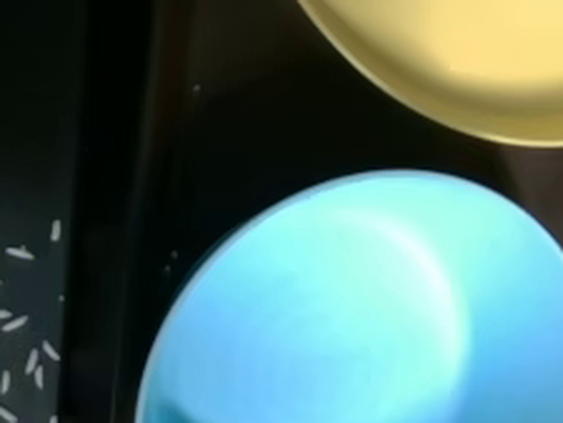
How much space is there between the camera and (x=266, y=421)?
234 millimetres

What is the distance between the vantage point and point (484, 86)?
0.784ft

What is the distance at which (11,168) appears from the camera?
0.668 feet

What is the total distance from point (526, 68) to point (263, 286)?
9.8cm

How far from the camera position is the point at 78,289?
21.2cm

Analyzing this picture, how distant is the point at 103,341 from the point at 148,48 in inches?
3.03

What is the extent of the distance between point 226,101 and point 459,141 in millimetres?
71

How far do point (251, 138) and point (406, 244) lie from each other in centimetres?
5.3

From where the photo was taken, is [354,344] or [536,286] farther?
[354,344]

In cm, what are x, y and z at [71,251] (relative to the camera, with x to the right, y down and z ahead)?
(-5.6, 1.1, 21.1)

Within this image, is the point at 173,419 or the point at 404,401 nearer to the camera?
the point at 173,419

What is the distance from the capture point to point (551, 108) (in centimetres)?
24.1

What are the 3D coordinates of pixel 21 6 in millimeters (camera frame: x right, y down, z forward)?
(-64, -50, 200)

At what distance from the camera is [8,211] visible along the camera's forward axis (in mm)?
205

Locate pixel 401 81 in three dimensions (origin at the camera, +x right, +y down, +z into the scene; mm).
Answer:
(32, -34, 225)

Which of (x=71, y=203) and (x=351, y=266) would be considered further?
(x=351, y=266)

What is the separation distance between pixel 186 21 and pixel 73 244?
0.065 meters

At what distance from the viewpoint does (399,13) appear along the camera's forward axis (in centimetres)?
22.9

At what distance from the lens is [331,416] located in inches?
9.44

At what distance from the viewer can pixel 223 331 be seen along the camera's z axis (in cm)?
22.5
